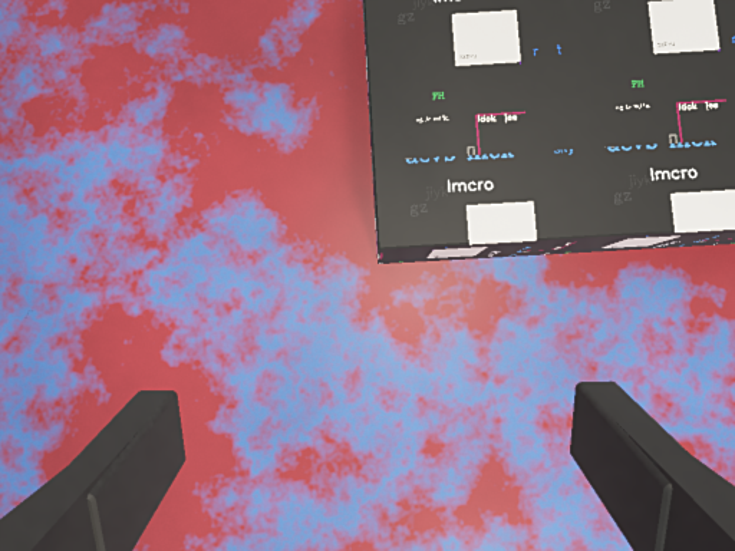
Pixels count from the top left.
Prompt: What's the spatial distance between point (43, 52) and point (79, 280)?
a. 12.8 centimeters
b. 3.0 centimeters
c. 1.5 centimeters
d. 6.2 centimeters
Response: a. 12.8 centimeters

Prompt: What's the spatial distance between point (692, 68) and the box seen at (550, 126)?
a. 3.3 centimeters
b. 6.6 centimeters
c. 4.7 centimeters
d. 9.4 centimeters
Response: b. 6.6 centimeters

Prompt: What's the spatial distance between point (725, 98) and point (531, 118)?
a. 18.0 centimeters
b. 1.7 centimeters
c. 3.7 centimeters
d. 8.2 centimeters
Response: d. 8.2 centimeters

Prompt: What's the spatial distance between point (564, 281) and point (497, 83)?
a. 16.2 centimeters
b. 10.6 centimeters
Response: b. 10.6 centimeters

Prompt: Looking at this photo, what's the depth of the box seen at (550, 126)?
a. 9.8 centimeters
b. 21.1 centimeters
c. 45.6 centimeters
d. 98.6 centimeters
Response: b. 21.1 centimeters

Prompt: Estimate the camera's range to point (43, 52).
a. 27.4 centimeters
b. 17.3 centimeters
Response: a. 27.4 centimeters

